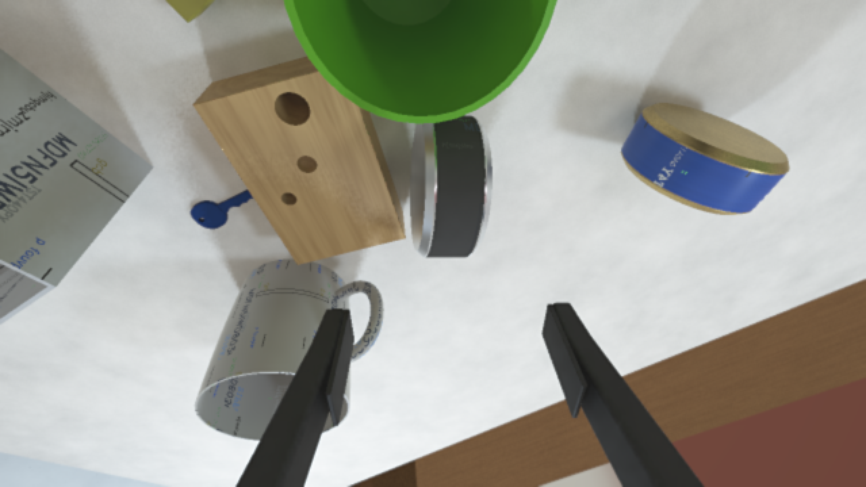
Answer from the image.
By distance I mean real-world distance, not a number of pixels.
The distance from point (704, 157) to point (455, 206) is 13.6 centimeters.
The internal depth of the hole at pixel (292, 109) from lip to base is 2.8 centimeters.
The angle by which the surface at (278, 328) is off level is 88 degrees.
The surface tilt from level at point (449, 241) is 11 degrees.
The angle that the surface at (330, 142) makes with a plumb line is 90 degrees.
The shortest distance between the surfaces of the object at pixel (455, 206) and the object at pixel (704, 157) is 9.7 centimeters.
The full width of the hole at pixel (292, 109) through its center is 1.8 centimeters.
